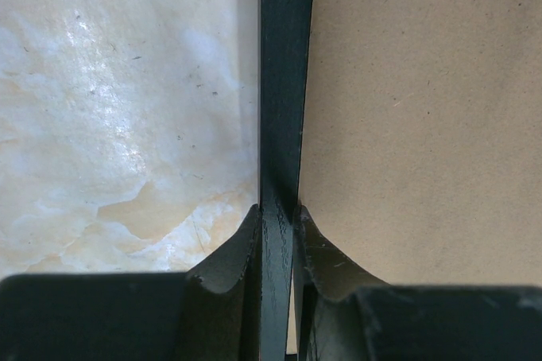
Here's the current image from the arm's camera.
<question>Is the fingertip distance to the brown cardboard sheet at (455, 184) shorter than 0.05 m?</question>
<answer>no</answer>
